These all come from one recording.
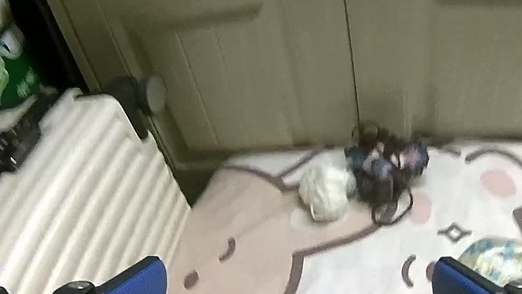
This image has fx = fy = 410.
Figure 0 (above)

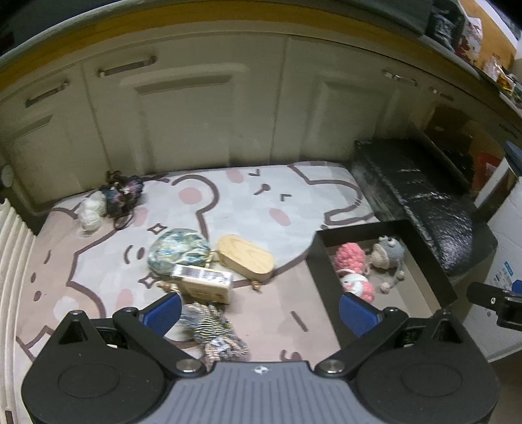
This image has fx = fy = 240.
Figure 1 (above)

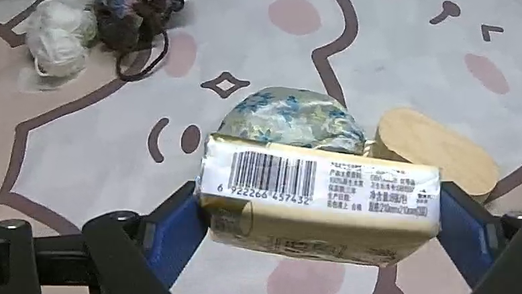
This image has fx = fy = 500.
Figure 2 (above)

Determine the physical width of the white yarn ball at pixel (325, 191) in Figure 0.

About 5.9 cm, judging by the image.

